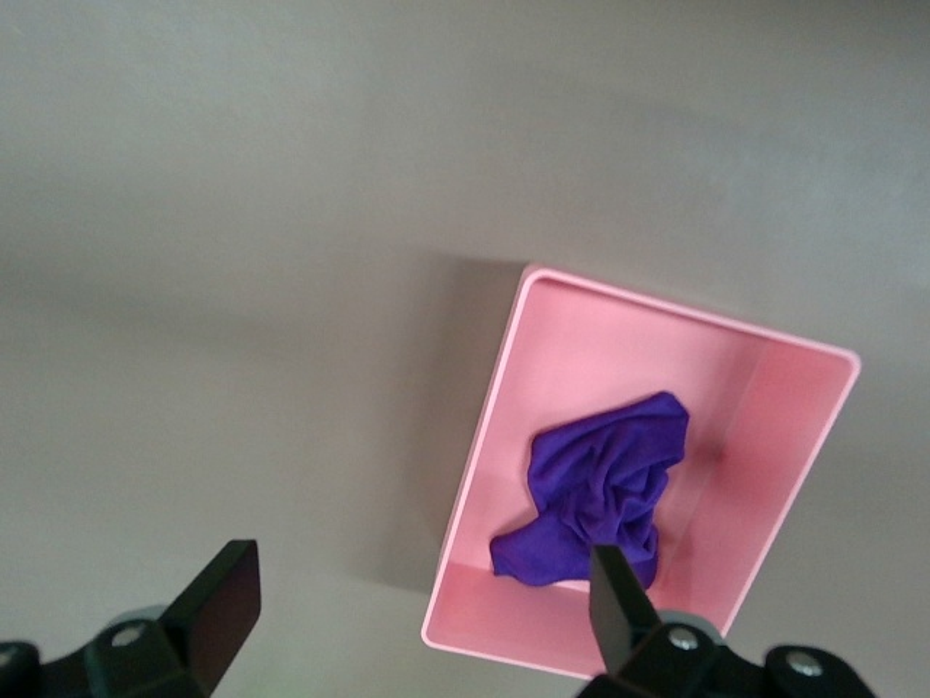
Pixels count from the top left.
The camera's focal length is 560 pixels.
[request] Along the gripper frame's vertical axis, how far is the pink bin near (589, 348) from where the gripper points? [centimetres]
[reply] 2.5cm up.
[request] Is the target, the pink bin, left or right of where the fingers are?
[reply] The answer is right.
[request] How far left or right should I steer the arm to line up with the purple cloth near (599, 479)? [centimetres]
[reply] About 12.7cm right, I think.
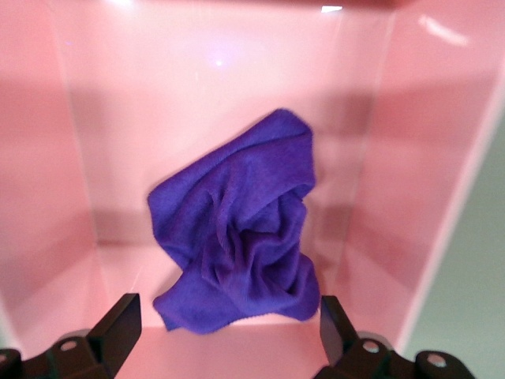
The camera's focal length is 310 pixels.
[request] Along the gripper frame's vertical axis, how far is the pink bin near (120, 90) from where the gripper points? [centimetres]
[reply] 12.2cm up.
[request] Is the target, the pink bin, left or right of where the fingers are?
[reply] The answer is left.
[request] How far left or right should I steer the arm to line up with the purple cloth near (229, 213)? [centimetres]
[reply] About 0.7cm left, I think.
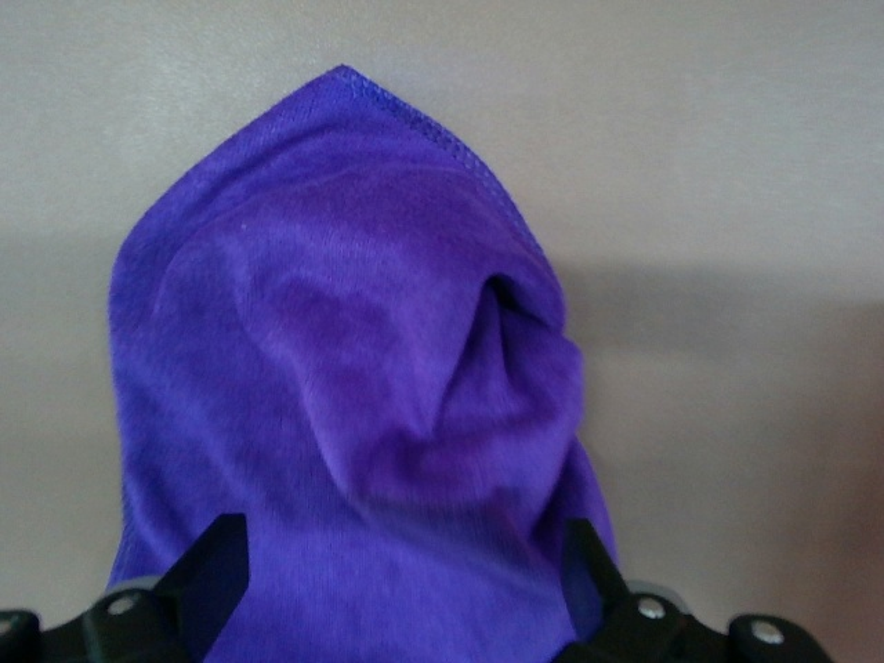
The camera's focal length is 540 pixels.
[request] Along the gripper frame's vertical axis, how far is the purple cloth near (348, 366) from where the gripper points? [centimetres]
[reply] 4.8cm up.
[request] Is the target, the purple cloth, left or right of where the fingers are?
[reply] The answer is left.
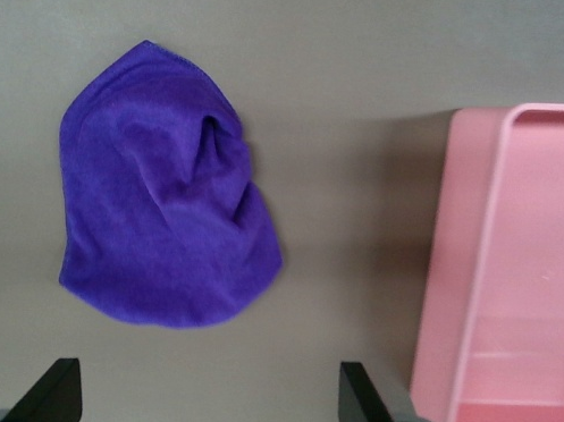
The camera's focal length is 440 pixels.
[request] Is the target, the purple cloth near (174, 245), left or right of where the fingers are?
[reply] The answer is left.
